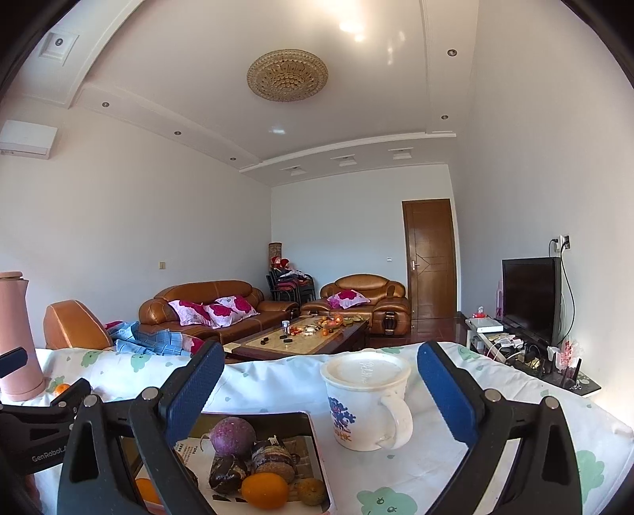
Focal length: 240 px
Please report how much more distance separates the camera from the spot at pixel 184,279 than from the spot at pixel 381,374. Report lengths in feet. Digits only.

8.5

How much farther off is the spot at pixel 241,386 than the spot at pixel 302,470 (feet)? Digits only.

0.4

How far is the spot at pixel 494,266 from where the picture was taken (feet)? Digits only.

7.4

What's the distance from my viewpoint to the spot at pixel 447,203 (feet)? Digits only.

12.5

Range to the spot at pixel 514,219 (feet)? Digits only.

5.4

